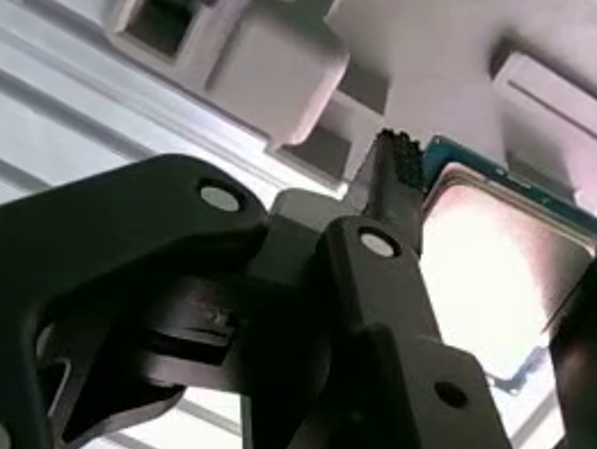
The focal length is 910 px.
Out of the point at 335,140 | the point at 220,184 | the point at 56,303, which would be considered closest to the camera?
the point at 56,303

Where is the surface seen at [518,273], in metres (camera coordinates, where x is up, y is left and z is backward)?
(-0.008, -0.036, -0.145)

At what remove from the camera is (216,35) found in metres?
0.360

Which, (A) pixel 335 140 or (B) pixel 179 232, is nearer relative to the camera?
(B) pixel 179 232

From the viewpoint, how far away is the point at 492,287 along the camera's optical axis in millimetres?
146

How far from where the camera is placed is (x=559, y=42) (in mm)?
357

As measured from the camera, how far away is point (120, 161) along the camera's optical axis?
0.422m

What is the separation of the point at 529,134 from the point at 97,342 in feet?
1.009

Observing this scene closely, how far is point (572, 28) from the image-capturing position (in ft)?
1.161

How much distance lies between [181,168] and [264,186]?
1.002 feet

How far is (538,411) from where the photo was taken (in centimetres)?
45.2

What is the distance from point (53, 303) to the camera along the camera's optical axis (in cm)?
8.6

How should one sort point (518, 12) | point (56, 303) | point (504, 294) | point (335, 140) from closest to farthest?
point (56, 303) < point (504, 294) < point (518, 12) < point (335, 140)

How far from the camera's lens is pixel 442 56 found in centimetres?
36.8

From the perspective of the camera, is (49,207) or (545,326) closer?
(49,207)

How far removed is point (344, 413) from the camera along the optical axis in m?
0.091

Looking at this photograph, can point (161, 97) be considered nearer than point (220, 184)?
No

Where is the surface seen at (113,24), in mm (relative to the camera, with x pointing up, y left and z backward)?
(71, 65, -344)

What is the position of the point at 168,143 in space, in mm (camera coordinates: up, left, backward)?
(35, 55, -414)

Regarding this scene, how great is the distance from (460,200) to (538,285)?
0.020 m

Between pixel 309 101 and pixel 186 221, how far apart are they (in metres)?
0.140

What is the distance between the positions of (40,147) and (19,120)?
0.014 meters

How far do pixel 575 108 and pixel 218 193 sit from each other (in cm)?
27.9
